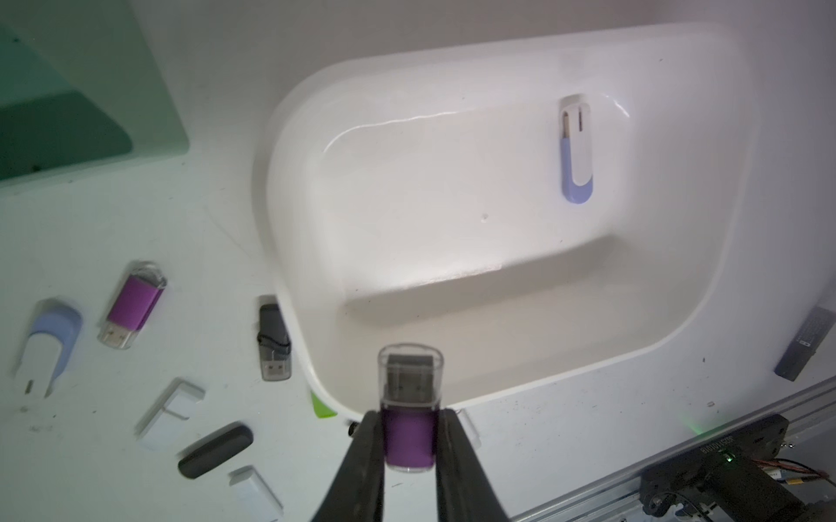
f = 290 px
Whats the length of the purple flash drive at (143, 287)
(in cm) A rough figure will do.
6 cm.
What's the camera's distance to the purple flash drive at (143, 287) in cm? A rough figure will do.
17 cm.
